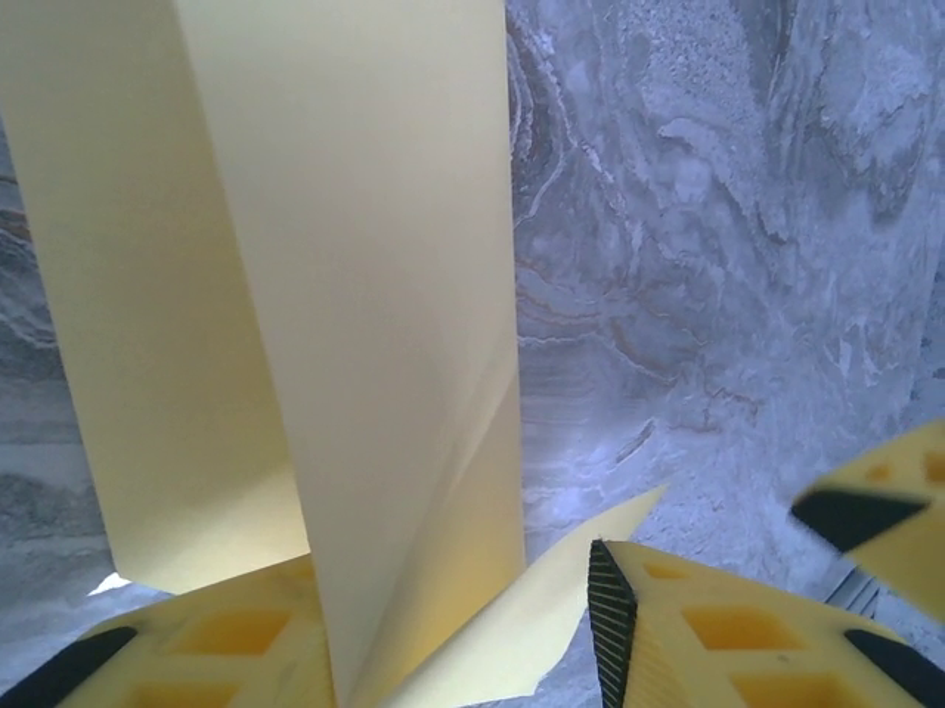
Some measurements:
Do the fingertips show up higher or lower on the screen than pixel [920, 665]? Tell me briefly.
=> The fingertips are higher in the picture.
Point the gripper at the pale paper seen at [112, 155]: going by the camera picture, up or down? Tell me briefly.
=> Up.
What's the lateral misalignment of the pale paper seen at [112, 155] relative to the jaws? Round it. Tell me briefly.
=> Best guess: 5 cm to the left.
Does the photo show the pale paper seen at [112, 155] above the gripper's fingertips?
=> Yes.
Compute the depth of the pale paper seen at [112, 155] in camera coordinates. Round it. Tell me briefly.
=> Approximately 8 cm.
